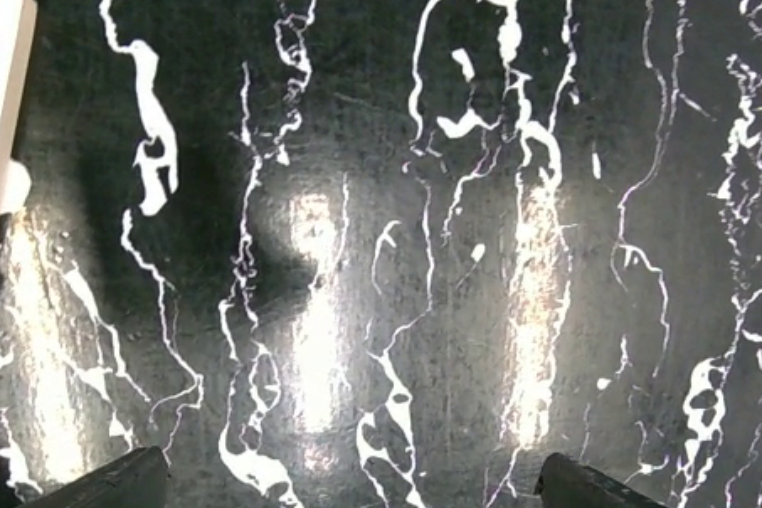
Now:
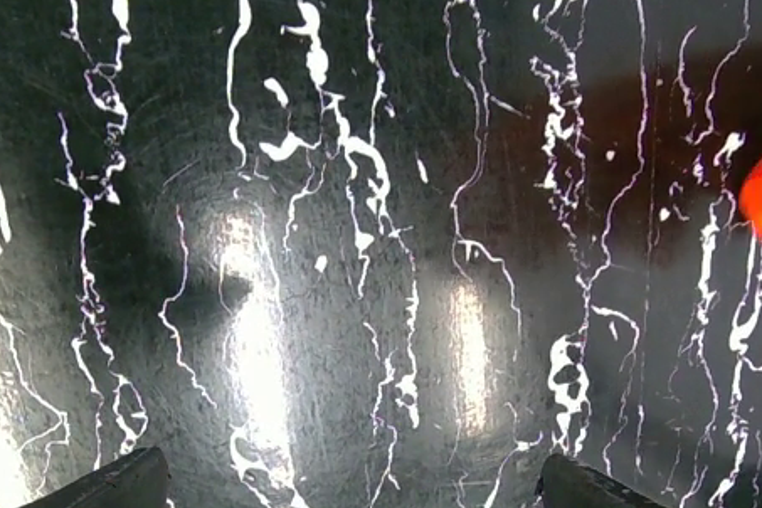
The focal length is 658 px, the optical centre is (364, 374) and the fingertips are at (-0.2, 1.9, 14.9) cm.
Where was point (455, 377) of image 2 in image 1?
[590, 388]
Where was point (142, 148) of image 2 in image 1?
[319, 109]
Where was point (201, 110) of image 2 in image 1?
[384, 75]
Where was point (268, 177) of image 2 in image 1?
[440, 154]
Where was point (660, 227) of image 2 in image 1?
out of view
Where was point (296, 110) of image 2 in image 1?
[480, 86]
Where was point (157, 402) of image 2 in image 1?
[292, 377]
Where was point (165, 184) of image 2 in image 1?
[336, 149]
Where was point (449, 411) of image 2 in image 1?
[579, 422]
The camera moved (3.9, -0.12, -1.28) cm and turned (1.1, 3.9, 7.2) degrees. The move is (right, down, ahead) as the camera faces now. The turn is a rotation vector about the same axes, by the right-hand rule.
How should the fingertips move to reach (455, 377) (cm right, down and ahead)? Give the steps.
In image 1: (590, 388)
Lens distortion: small
Without the rotation = (590, 388) rotated by (-1.1, -3.9, -7.2) degrees = (542, 375)
Parallax in x = 542 - 455 = 87 px
Pixels from centre = 542 - 364 = 178 px
Depth = (focal length * move right - pixels from centre * move ahead) / parallax = (658 * 3.9 - 178 * (-1.28)) / 87 = (2566.2 - (-227.84)) / 87 = 2794.04 / 87 = 32.1 cm
Right of the camera = (x - centre x) * depth / focal length = (455 - 364) * 32.1 / 658 = 4.4 cm
Down from the camera = (y - centre y) * depth / focal length = (377 - 374) * 32.1 / 658 = 0.1 cm
From the fingertips = (right, down, depth) - fingertips = (4.4, 0.1, 32.1) - (-0.2, 1.9, 14.9) = (4.6, -1.8, 17.2) cm
Between the fingers? no
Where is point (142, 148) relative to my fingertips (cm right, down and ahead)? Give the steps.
In image 1: (319, 109)
Lens distortion: small
Without the rotation = (319, 109) rotated by (-1.1, -3.9, -7.2) degrees = (242, 132)
Parallax in x = 242 - 142 = 100 px
Pixels from centre = 242 - 364 = -122 px
Depth = (focal length * move right - pixels from centre * move ahead) / parallax = (658 * 3.9 - (-122) * (-1.28)) / 100 = (2566.2 - 156.16) / 100 = 2410.04 / 100 = 24.1 cm
Right of the camera = (x - centre x) * depth / focal length = (142 - 364) * 24.1 / 658 = -8.1 cm
Down from the camera = (y - centre y) * depth / focal length = (148 - 374) * 24.1 / 658 = -8.3 cm
From the fingertips = (right, down, depth) - fingertips = (-8.1, -8.3, 24.1) - (-0.2, 1.9, 14.9) = (-7.9, -10.2, 9.2) cm
Between the fingers? no
